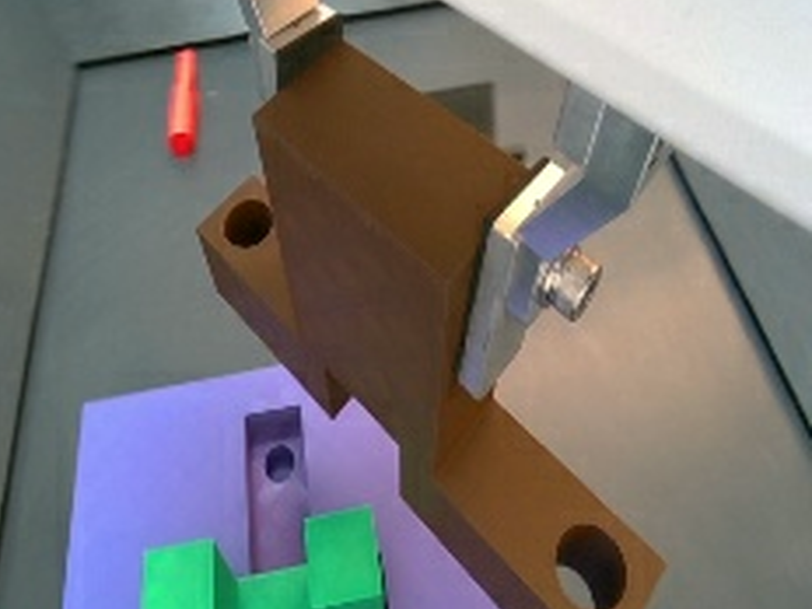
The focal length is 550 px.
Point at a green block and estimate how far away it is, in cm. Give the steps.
Pixel: (348, 586)
Edge pixels: (308, 585), (380, 572)
Size in pixels = √((380 − 308)² + (585 − 572)²) = 73 px
Real size ≈ 3.0 cm
Depth = focal length × real size ÷ size in pixels = 550 × 3.0 ÷ 73 = 22.6 cm
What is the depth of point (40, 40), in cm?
52.9
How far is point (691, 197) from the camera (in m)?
0.453
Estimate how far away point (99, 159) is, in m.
0.506
